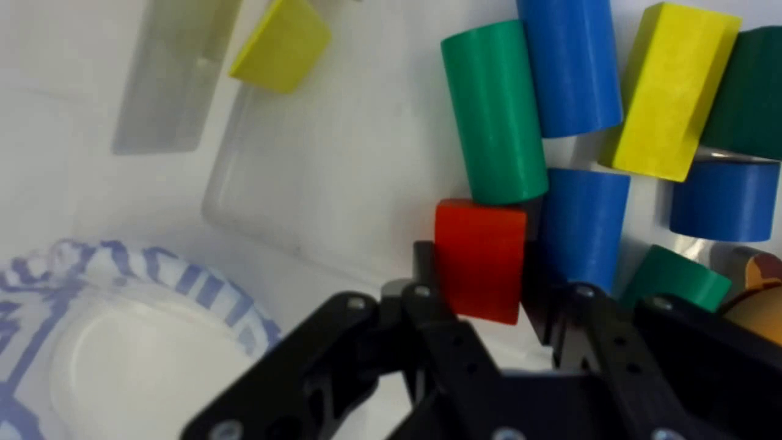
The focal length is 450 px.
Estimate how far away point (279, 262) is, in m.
0.198
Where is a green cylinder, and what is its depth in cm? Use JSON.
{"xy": [498, 115], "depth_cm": 15.9}
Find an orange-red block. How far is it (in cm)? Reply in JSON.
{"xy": [479, 263], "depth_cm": 16.2}
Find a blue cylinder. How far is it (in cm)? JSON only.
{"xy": [583, 225], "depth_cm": 16.6}
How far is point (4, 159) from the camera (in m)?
0.191
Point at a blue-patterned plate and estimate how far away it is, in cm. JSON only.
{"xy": [226, 306], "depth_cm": 16.4}
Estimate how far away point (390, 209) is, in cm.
19.2
